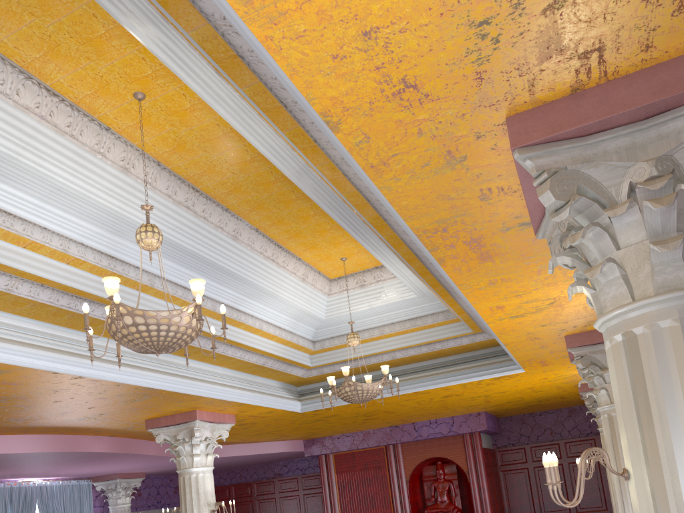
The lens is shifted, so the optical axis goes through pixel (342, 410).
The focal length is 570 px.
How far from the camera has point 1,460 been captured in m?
9.99

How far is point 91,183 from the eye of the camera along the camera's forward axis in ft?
16.0

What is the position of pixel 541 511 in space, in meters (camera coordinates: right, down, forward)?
(5.32, 2.69, 15.25)

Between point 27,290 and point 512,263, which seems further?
point 27,290

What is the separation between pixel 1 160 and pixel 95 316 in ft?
6.18

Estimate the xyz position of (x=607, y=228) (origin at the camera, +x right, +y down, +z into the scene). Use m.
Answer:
(1.19, -0.82, 2.56)

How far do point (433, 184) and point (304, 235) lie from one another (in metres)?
4.42

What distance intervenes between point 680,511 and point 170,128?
4.75 m

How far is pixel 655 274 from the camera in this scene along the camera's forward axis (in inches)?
95.2

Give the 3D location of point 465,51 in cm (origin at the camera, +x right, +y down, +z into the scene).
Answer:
(45, -131, 209)

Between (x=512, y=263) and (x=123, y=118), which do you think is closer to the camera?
(x=512, y=263)

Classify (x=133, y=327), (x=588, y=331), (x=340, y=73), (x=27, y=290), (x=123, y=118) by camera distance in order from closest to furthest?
1. (x=340, y=73)
2. (x=133, y=327)
3. (x=123, y=118)
4. (x=27, y=290)
5. (x=588, y=331)

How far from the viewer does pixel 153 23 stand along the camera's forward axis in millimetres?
3241

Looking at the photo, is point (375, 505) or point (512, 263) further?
point (375, 505)

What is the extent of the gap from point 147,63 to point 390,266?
12.3 ft

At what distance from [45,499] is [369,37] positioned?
50.1 feet

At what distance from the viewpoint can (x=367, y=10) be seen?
186 cm

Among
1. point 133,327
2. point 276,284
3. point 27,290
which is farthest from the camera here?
point 276,284

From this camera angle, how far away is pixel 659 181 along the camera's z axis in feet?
7.71

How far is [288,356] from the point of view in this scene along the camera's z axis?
9.11 meters

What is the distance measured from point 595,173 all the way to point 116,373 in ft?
17.8

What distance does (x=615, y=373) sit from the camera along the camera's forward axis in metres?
2.67

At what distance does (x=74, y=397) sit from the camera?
7.04 metres
